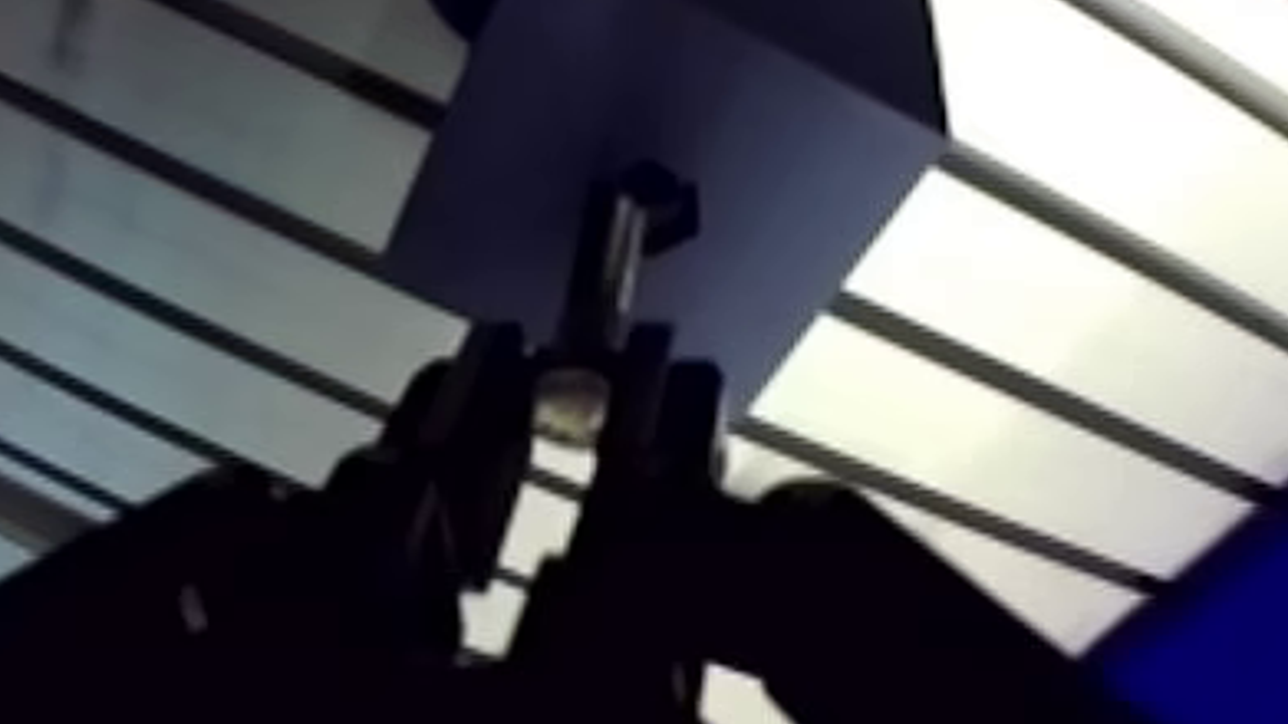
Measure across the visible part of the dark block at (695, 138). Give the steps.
Physical span ≈ 7.3 cm
Edge pixels: (483, 32), (877, 229)
Apparent span = sqrt((877 - 483)^2 + (229 - 32)^2) = 441 px
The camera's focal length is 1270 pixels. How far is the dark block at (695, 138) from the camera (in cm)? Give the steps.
Distance = focal length * physical span / apparent span = 1270 * 7.3 / 441 = 21.0 cm
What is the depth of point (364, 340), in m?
0.325
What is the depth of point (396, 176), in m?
0.294
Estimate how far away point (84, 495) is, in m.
0.373
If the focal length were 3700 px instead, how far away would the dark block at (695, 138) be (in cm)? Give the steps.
Distance = focal length * physical span / apparent span = 3700 * 7.3 / 441 = 61.2 cm
